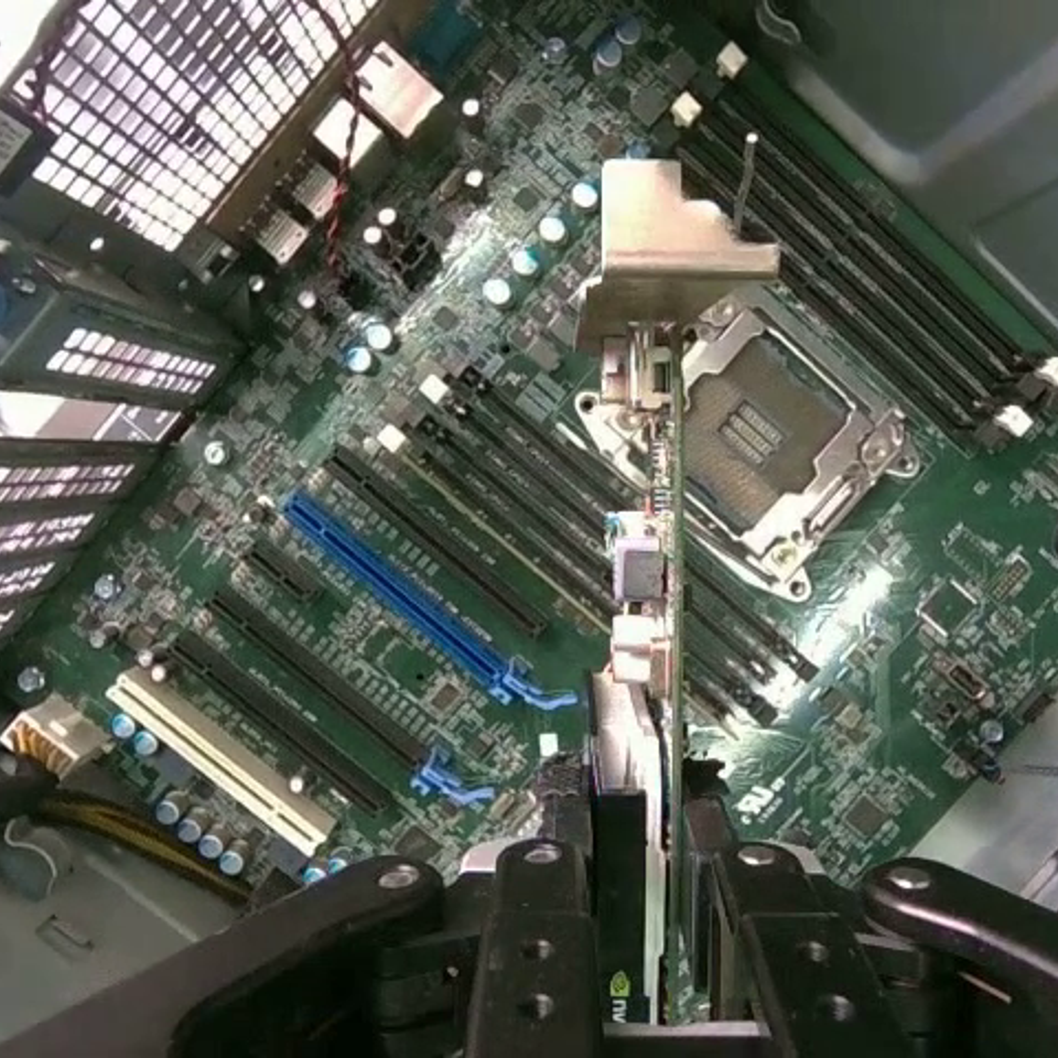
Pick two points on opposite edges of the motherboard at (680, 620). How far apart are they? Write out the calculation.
True size ≈ 29.4 cm
Edges: (254, 279), (932, 822)
Size in the image = √((932 − 254)² + (822 − 279)²) = 869 px
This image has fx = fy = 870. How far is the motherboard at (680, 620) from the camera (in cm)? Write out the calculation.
Depth = focal length × true size / size in the image = 870 × 29.4 / 869 = 29.4 cm
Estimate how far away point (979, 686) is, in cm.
29.2
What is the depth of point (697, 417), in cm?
28.7
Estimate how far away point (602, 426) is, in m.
0.287
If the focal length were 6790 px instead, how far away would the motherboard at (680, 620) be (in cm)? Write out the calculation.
Depth = focal length × true size / size in the image = 6790 × 29.4 / 869 = 229.7 cm
